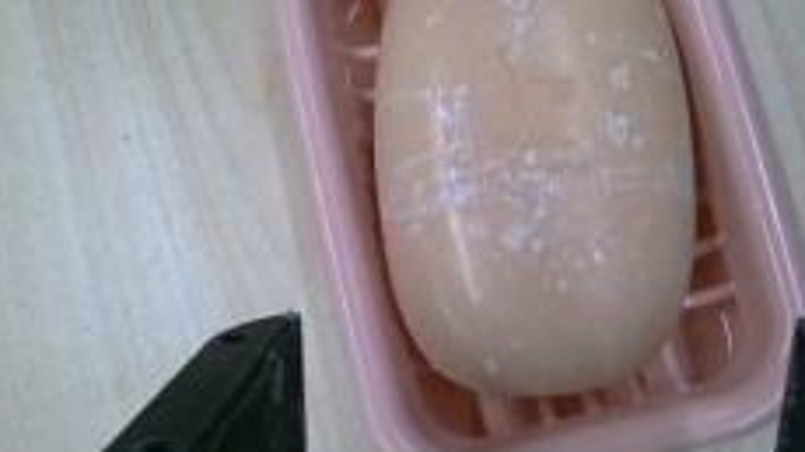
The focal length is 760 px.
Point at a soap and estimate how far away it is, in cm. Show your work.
Position in the image: (533, 152)
Opposite edges: (376, 155), (691, 155)
Size in the image = 691 - 376 = 315 px
Actual size: about 5.6 cm
Depth = focal length * actual size / size in the image = 760 * 5.6 / 315 = 13.5 cm
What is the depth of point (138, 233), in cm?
17.9
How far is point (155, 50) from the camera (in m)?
0.184
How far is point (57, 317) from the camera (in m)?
0.177
